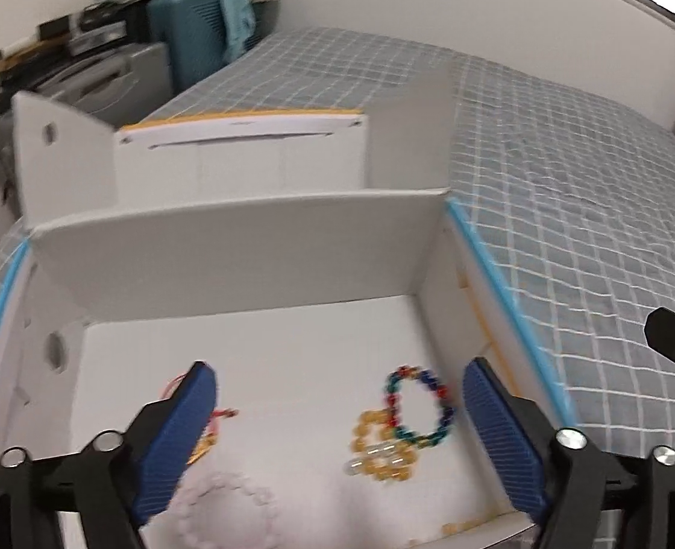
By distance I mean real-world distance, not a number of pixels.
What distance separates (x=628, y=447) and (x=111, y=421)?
462 millimetres

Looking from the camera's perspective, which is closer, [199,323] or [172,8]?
[199,323]

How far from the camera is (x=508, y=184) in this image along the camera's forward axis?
1.815 ft

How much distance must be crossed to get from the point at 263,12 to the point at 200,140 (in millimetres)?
973

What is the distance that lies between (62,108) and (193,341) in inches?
10.50

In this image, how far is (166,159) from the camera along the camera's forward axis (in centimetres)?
42.9

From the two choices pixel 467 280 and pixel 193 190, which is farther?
pixel 193 190

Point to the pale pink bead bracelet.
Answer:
[227, 516]

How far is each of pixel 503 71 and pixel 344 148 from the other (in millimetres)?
798

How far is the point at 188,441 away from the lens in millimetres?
85

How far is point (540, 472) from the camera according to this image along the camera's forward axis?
6.3cm

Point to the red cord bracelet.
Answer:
(215,414)

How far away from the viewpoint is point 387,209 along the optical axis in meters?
0.275

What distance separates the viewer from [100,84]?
580 millimetres

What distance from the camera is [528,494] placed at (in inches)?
2.51

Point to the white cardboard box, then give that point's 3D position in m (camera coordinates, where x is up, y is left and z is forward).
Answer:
[245,251], at (0.018, 0.070, 0.278)

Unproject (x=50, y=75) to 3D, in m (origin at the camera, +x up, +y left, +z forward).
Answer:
(0.417, 0.604, 0.516)

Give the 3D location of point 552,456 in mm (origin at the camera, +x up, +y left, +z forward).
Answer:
(-41, -49, 66)

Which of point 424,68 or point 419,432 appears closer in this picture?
point 419,432

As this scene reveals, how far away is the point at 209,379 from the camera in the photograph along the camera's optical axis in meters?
0.103
